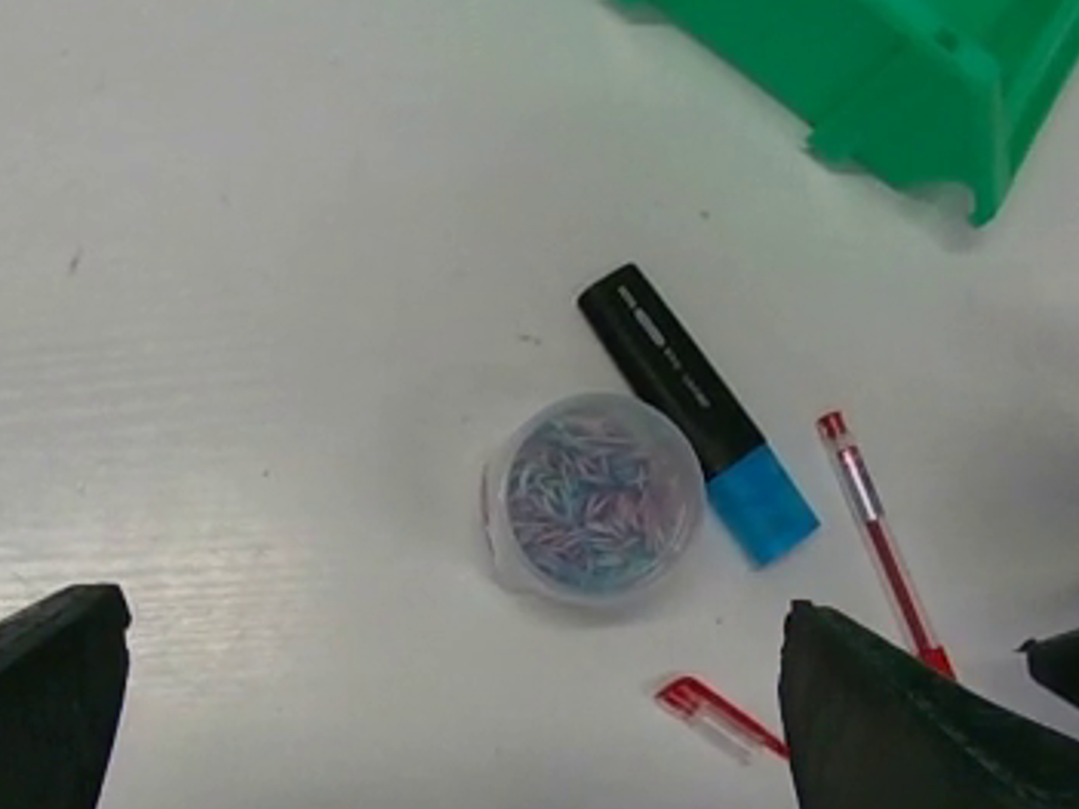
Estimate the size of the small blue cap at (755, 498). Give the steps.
True size ~ 3.2 cm
Edges: (732, 465), (789, 549)
Size in pixels = sqrt((789 - 732)**2 + (549 - 465)**2) = 102 px
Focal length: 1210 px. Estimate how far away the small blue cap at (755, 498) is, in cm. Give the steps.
Distance from the camera = focal length * true size / size in pixels = 1210 * 3.2 / 102 = 38.0 cm
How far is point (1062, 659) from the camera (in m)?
0.318
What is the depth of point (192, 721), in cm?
35.2
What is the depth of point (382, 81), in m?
0.397
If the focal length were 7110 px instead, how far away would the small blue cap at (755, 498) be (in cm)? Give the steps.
Distance from the camera = focal length * true size / size in pixels = 7110 * 3.2 / 102 = 223.1 cm
